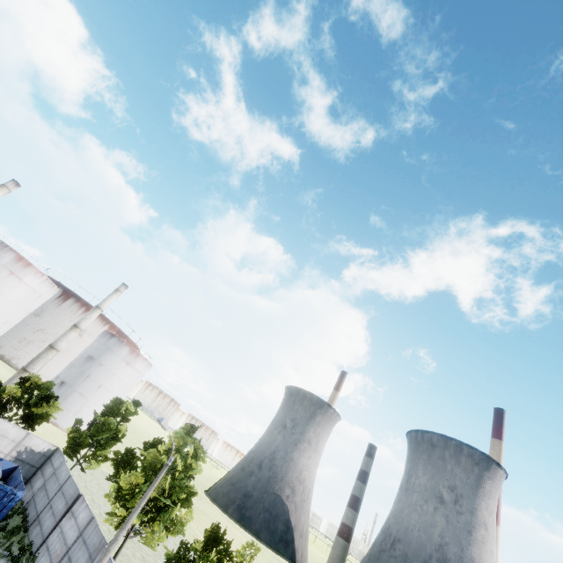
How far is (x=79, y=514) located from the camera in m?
18.9

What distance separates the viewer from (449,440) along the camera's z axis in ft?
244

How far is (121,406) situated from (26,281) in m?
32.9

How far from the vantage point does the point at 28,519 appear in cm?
2088

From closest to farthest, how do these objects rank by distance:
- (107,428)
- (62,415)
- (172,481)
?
(172,481)
(107,428)
(62,415)

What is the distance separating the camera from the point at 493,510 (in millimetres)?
68000

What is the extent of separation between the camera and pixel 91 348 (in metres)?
57.2

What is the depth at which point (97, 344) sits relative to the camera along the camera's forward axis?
57.7 metres

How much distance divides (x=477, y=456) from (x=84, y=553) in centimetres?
8676

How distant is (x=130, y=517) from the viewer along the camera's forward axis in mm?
15281

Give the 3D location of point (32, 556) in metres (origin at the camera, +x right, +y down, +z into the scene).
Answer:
(-16.07, 17.72, 18.14)

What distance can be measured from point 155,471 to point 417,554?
72.4 meters

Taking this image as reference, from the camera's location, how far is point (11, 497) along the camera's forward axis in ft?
60.6

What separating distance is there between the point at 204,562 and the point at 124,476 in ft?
24.2

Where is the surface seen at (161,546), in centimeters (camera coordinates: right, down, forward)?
(-1385, 3059, 3247)

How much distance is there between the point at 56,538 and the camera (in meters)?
18.3

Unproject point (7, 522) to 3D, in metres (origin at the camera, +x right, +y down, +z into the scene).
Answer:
(-19.15, 16.81, 19.67)

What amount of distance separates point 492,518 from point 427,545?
18.6 m

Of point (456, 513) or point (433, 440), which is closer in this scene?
point (456, 513)

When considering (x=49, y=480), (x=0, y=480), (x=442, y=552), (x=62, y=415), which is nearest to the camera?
(x=0, y=480)

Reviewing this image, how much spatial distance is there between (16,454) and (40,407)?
419cm

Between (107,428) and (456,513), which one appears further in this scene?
(456,513)

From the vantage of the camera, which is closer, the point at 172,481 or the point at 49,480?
the point at 172,481
